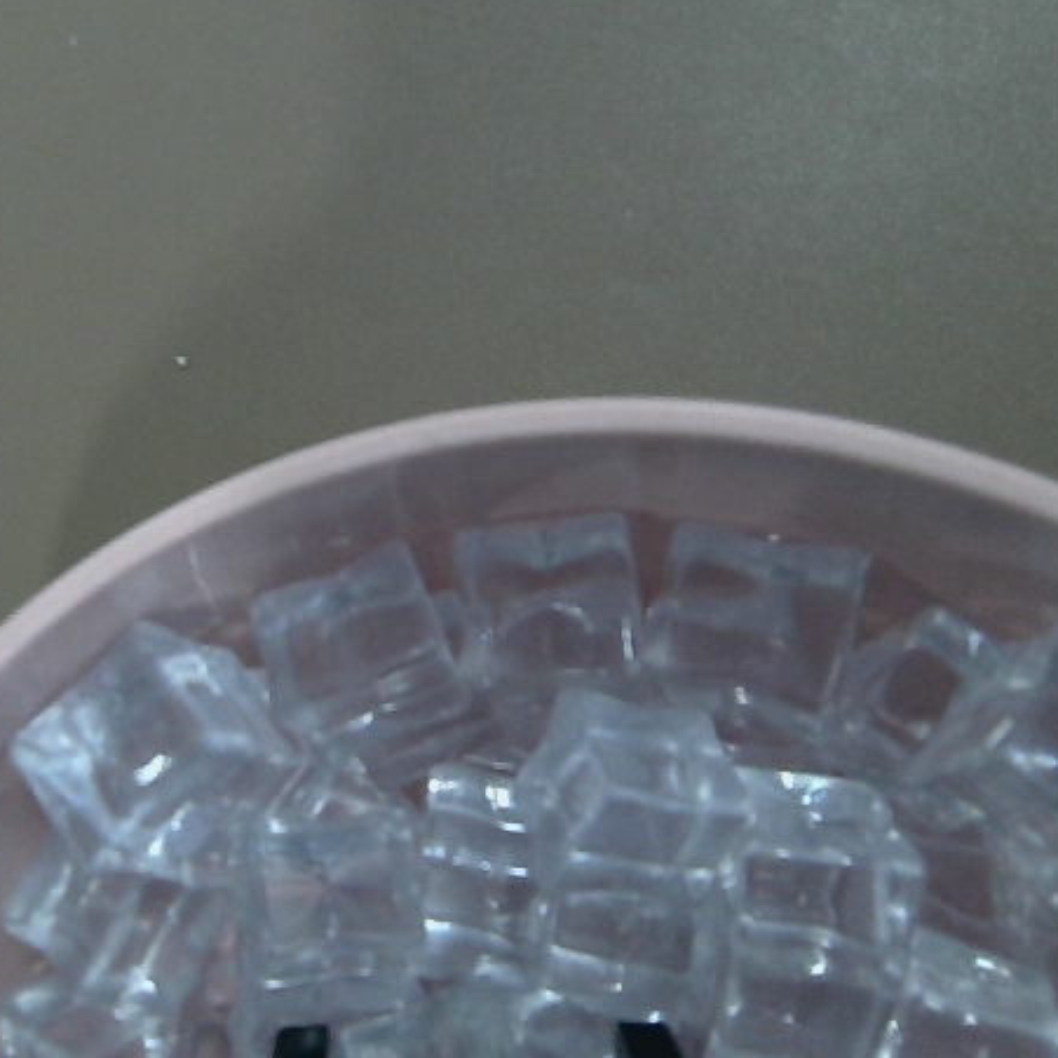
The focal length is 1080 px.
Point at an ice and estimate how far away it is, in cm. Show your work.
Pixel: (160, 751)
Endpoints: (72, 852), (252, 684)
Size in the image = √((252 - 72)² + (852 - 684)²) = 246 px
Physical size ≈ 3.7 cm
Distance = focal length × physical size / size in the image = 1080 × 3.7 / 246 = 16.2 cm
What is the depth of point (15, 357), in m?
0.223
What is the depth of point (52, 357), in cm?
22.2
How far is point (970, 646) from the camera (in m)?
0.153
